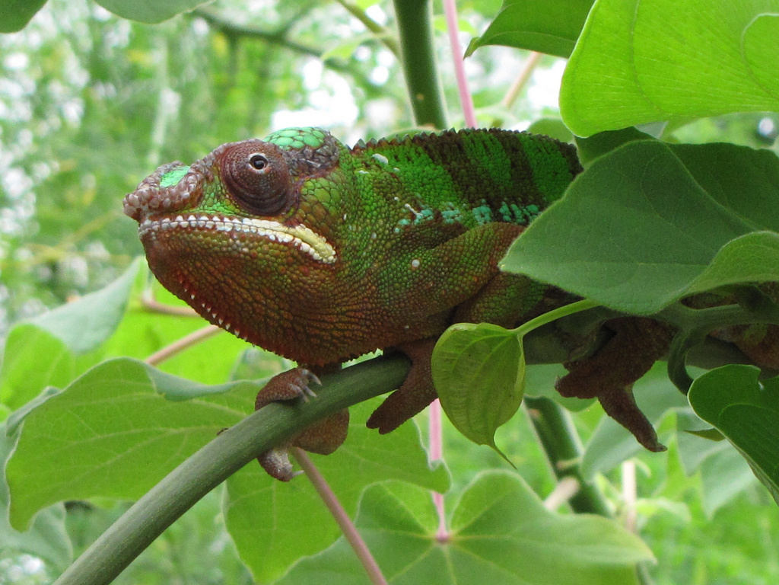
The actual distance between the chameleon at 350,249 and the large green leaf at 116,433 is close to 0.08 metres.
